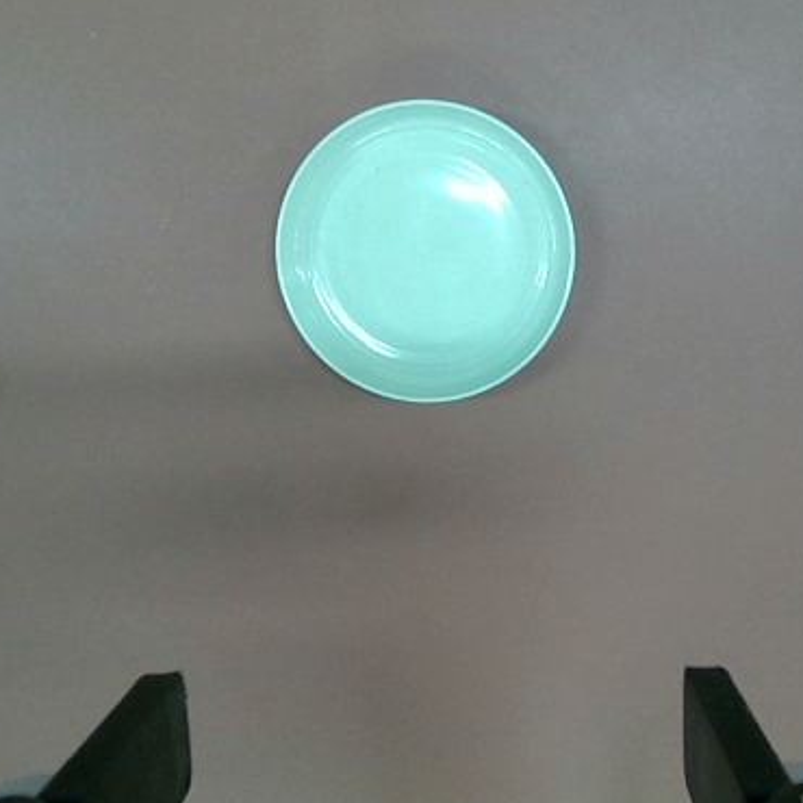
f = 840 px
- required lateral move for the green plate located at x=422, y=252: left
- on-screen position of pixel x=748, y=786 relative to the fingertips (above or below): below
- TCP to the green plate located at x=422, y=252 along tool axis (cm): 42.7
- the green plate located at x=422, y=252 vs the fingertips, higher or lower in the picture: higher
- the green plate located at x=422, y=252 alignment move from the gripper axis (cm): left: 3.2; up: 9.7
